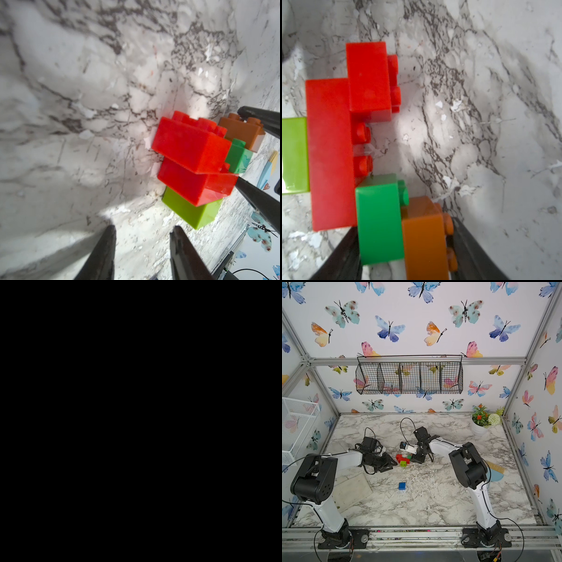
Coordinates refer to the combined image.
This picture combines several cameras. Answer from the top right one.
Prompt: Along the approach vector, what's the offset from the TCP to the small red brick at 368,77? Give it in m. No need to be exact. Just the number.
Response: 0.02

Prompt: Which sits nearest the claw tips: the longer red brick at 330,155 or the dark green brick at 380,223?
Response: dark green brick

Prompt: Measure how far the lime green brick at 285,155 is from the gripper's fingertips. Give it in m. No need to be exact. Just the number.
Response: 0.07

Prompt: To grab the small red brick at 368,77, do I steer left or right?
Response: left

